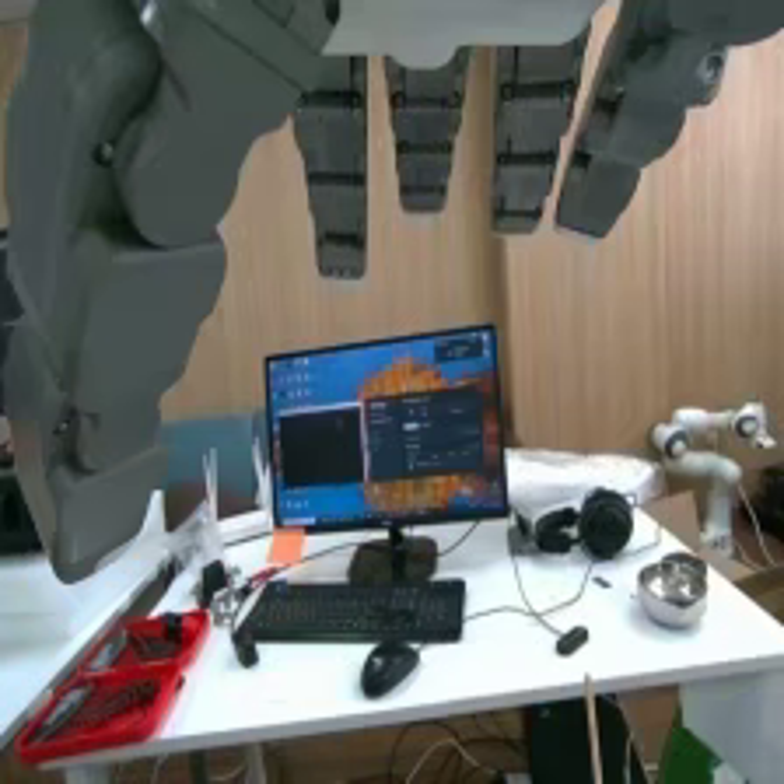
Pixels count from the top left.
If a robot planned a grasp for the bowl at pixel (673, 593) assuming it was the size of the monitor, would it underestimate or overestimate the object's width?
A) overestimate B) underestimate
A) overestimate
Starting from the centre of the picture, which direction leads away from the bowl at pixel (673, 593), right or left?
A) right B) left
B) left
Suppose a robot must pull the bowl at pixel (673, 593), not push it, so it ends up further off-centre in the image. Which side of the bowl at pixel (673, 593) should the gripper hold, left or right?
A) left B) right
B) right
